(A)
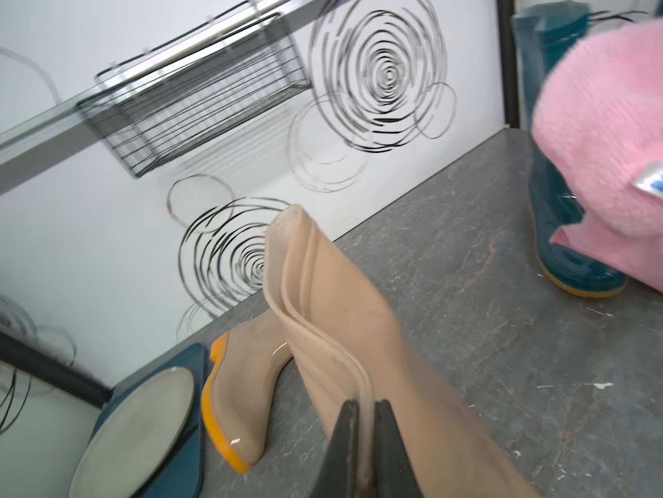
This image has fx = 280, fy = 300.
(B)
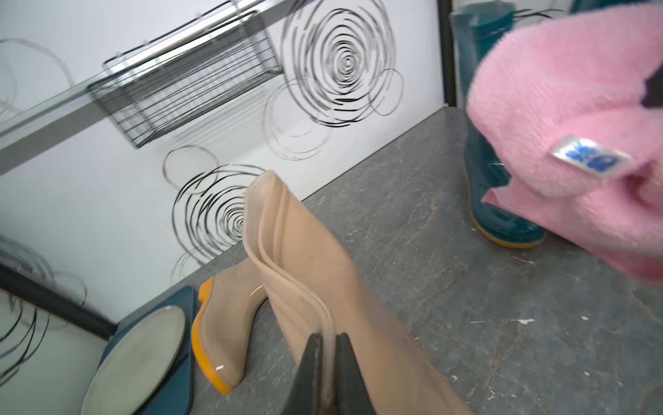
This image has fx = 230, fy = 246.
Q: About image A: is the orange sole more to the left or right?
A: left
